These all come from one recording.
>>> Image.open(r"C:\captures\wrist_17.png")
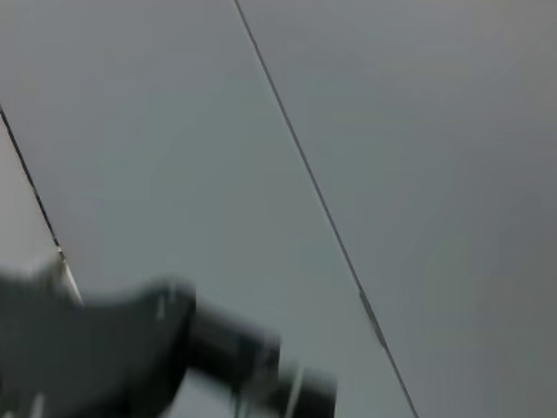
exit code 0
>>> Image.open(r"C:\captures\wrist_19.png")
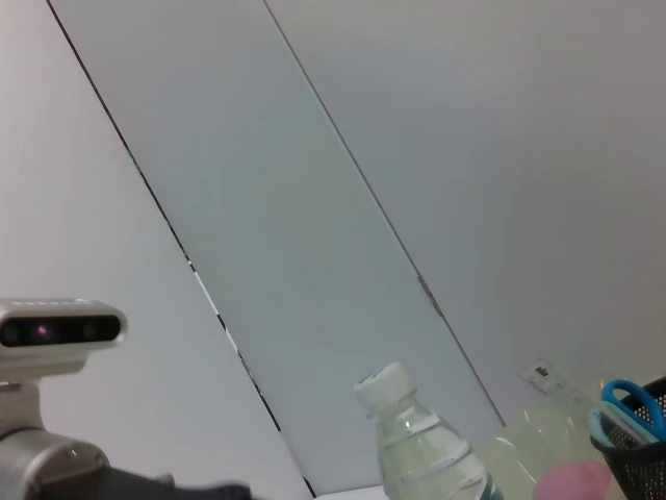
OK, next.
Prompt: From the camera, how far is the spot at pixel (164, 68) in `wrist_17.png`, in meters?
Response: 0.789m

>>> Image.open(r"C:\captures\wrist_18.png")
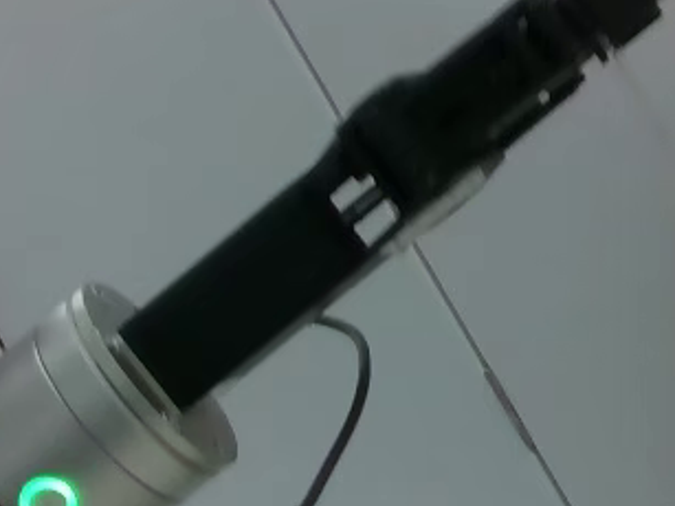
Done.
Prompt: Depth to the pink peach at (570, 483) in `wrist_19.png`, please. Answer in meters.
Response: 0.411m

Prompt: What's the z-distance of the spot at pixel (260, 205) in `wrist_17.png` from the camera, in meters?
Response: 0.742m

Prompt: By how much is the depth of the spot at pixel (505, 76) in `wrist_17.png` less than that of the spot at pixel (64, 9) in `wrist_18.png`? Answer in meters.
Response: 0.261m

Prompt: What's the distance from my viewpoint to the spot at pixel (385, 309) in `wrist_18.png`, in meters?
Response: 0.716m

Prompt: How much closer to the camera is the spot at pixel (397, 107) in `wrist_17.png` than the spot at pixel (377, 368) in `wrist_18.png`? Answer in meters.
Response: 0.110m

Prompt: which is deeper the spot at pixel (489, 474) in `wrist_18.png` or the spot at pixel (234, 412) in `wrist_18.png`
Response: The spot at pixel (234, 412) in `wrist_18.png`

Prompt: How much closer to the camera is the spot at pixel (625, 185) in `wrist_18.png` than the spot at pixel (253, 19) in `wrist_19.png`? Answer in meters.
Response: 0.097m

